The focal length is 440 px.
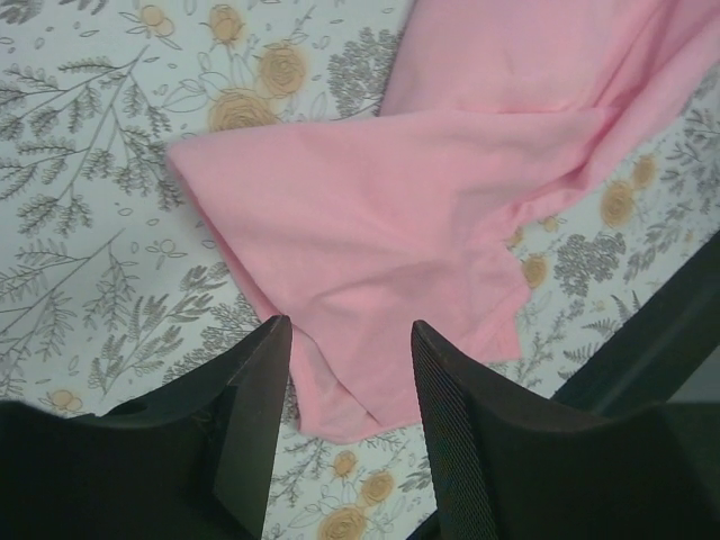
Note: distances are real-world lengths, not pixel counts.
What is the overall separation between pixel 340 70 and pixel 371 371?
0.199m

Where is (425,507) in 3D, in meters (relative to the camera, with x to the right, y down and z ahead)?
(0.063, 0.196, 0.368)

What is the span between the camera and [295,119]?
27.3cm

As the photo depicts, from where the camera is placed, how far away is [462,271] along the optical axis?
0.297 m

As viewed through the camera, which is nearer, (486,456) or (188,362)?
(486,456)

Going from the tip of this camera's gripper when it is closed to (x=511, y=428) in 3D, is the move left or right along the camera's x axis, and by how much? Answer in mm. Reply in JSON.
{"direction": "right", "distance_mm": 22}

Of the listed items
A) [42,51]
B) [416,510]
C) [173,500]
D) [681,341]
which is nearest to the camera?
[173,500]

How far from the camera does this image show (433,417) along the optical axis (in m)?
0.105

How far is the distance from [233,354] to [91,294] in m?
0.185

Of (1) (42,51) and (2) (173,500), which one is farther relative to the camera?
(1) (42,51)

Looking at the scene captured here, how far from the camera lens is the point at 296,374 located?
0.294 meters

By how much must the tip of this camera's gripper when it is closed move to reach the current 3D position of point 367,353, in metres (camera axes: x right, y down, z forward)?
(0.012, 0.035, 0.147)

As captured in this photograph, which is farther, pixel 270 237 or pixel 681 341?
pixel 681 341

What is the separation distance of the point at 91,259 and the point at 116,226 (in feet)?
0.075

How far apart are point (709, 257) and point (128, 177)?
1.758ft

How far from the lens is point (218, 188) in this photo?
232 millimetres

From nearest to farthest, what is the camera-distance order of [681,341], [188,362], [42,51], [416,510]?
[42,51]
[188,362]
[416,510]
[681,341]

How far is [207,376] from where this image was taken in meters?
0.093

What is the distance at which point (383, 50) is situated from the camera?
0.939 feet

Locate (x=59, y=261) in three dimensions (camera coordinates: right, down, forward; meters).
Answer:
(-0.161, -0.007, 0.240)

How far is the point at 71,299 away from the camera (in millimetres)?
245

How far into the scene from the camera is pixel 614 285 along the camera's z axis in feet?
1.328

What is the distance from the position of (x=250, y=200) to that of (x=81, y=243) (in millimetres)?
98

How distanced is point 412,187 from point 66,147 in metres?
0.192

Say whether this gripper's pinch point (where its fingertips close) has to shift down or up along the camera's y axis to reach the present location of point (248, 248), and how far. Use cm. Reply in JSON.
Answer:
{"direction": "up", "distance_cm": 3.3}

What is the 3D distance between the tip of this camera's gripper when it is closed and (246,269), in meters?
0.123

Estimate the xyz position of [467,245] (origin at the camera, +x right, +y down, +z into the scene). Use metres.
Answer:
(0.079, -0.019, 0.301)
